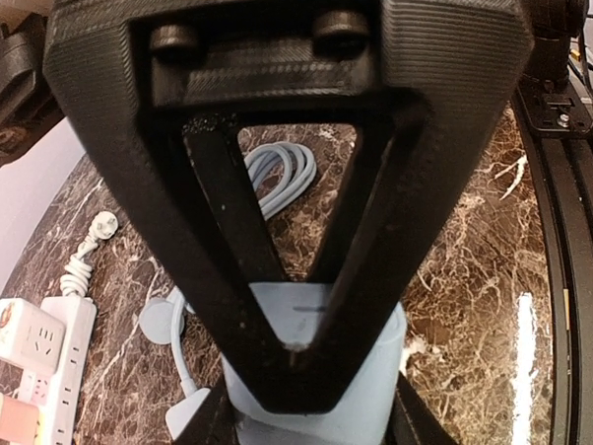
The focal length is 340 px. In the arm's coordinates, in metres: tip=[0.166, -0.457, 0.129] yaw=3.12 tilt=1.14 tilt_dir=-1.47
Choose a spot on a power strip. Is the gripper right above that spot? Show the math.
Power strip: pixel (53, 393)
Where the gripper would land: (315, 388)
Error right in the picture ~ -0.272 m
Error up in the picture ~ -0.004 m
Picture right, in the arm's axes = (cos(yaw), sin(yaw)) = (cos(3.12), sin(3.12)) = (-1.000, 0.022)
Picture up, in the arm's axes = (-sin(yaw), cos(yaw)) = (-0.022, -1.000)
Move = error right * picture right + error up * picture up = -0.272 * (-1.000, 0.022) + (-0.004) * (-0.022, -1.000) = (0.272, -0.002) m
New position = tip + move = (0.166, -0.457) + (0.272, -0.002) = (0.438, -0.459) m
Distance to move = sqrt(0.272**2 + (-0.002)**2) = 0.272 m
Lined up (within 0.02 m)? 0.272 >= 0.02, so no
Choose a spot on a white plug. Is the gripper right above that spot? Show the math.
White plug: pixel (32, 333)
Where the gripper would land: (315, 388)
Error right in the picture ~ -0.267 m
Error up in the picture ~ 0.039 m
Picture right, in the arm's axes = (cos(yaw), sin(yaw)) = (cos(3.12), sin(3.12)) = (-1.000, 0.022)
Picture up, in the arm's axes = (-sin(yaw), cos(yaw)) = (-0.022, -1.000)
Move = error right * picture right + error up * picture up = -0.267 * (-1.000, 0.022) + 0.039 * (-0.022, -1.000) = (0.266, -0.045) m
New position = tip + move = (0.166, -0.457) + (0.266, -0.045) = (0.432, -0.502) m
Distance to move = sqrt(0.266**2 + (-0.045)**2) = 0.270 m
Lined up (within 0.02 m)? 0.270 >= 0.02, so no
